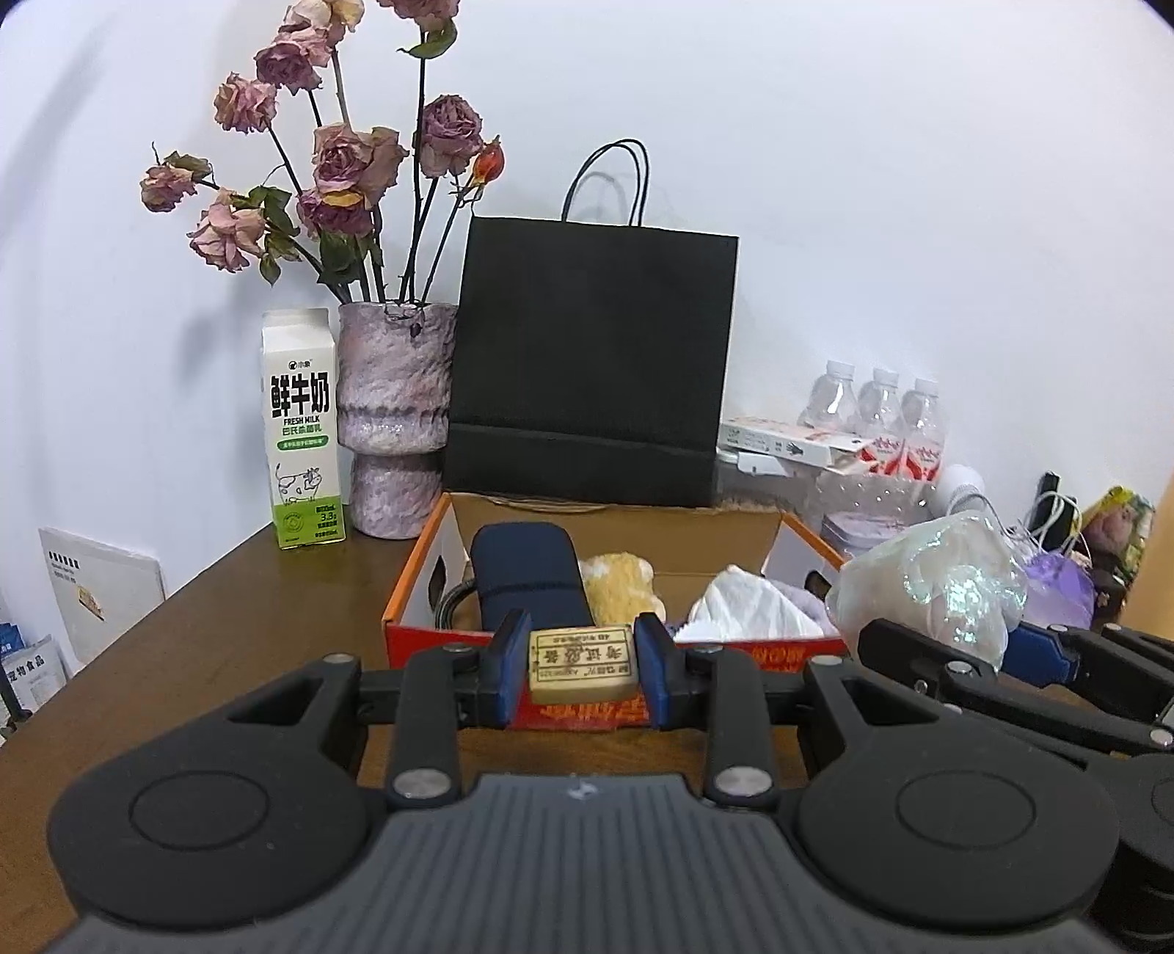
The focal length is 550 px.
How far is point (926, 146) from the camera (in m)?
0.49
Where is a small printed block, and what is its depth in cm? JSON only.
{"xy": [583, 663], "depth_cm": 12.8}
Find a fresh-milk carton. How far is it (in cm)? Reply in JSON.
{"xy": [304, 440], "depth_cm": 47.8}
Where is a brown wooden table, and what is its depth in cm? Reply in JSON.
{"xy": [220, 609], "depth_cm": 37.4}
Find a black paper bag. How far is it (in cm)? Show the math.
Pixel: (587, 367)
Opposite edges: (575, 501), (601, 224)
Size in the image = sqrt((601 - 575)^2 + (501 - 224)^2) = 278 px
True size: about 26.4 cm
Distance from the camera = focal length * true size / size in the image = 550 * 26.4 / 278 = 52.2 cm
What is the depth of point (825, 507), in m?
0.58
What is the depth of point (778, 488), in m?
0.53
